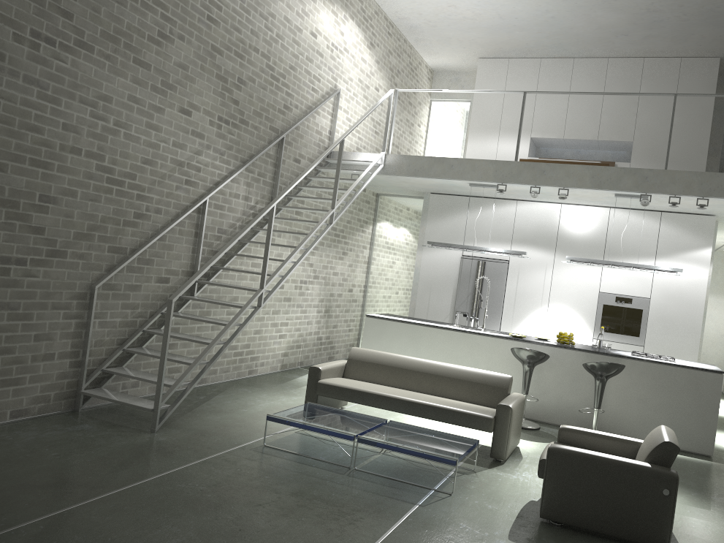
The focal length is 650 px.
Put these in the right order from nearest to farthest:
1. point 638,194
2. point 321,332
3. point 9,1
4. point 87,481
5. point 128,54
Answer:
point 87,481, point 9,1, point 128,54, point 638,194, point 321,332

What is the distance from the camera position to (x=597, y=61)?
38.8 feet

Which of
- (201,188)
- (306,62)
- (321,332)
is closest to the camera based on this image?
(201,188)

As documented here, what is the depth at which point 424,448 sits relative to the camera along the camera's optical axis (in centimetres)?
507

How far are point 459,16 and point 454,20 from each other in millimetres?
205

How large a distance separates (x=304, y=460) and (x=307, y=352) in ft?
15.6

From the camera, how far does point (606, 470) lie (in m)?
4.35

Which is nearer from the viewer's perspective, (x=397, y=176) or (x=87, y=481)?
(x=87, y=481)

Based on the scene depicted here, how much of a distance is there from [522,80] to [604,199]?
424 cm

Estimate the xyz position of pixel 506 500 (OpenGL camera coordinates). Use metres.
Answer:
(1.09, -1.72, -4.89)

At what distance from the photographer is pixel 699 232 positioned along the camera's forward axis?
9.15m

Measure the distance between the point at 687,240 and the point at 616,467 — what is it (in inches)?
234

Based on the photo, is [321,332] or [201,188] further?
[321,332]

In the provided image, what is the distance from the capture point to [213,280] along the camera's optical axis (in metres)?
7.48

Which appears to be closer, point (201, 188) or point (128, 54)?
point (128, 54)

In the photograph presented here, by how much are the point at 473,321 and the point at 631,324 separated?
232 cm

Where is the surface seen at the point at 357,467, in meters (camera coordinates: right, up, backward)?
(-0.04, -1.57, -5.22)

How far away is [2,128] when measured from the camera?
4817mm

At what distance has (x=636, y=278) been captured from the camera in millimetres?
9435

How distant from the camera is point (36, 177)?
16.8 ft

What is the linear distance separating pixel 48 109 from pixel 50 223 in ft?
2.99

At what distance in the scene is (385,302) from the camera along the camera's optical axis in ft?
38.0

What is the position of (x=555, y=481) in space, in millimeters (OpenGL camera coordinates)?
(1334, -1444, -4465)
